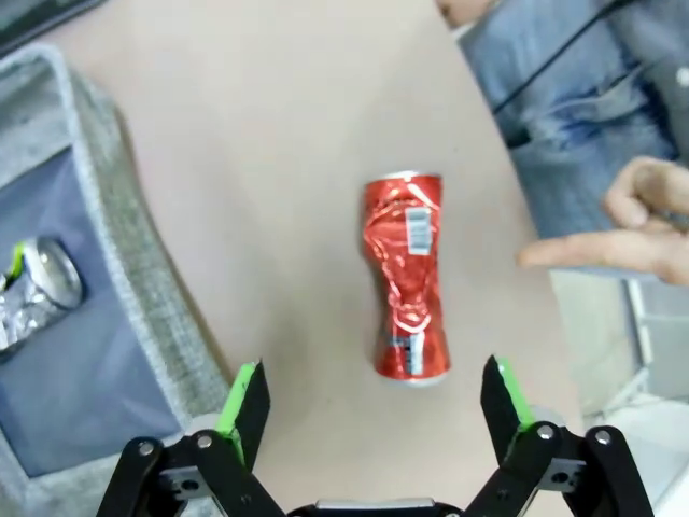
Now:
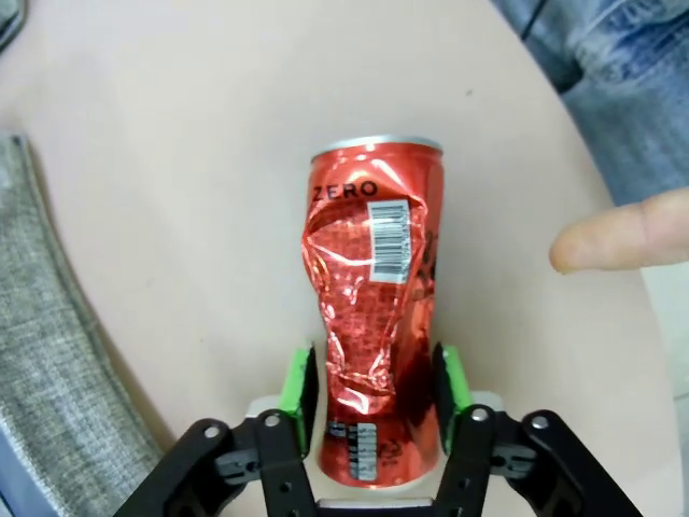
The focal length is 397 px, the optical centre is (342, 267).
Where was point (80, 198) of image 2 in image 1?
[168, 165]
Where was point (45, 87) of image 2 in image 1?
[134, 62]
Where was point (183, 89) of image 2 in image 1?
[269, 103]
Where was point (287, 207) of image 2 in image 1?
[338, 202]
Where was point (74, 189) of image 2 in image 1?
[163, 157]
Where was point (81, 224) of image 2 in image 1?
[167, 186]
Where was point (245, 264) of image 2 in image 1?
[305, 236]
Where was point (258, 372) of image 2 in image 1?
[304, 312]
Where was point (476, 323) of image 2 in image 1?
[445, 293]
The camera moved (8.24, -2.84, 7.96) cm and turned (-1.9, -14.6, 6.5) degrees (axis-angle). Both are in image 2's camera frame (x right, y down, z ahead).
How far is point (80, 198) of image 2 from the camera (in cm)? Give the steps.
Match in image 1: (168, 165)
Lens distortion: too large to triangulate
Depth ≈ 17.8 cm
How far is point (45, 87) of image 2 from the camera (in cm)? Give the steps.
Match in image 1: (134, 62)
Lens distortion: too large to triangulate
Depth ≈ 17.9 cm
